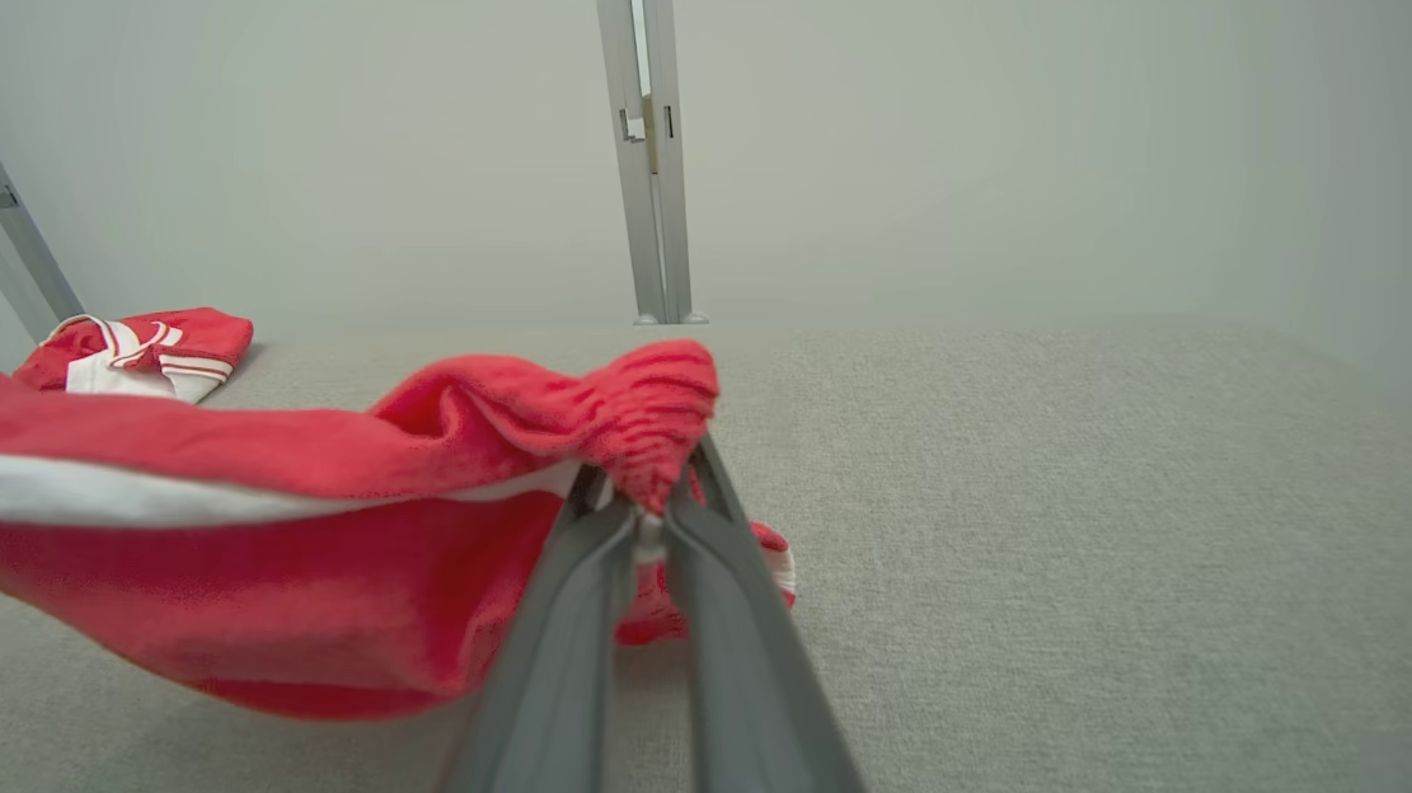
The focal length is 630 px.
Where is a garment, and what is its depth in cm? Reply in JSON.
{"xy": [162, 356], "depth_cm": 48.5}
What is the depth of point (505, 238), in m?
0.84
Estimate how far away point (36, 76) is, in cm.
84.1
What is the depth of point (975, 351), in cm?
44.3
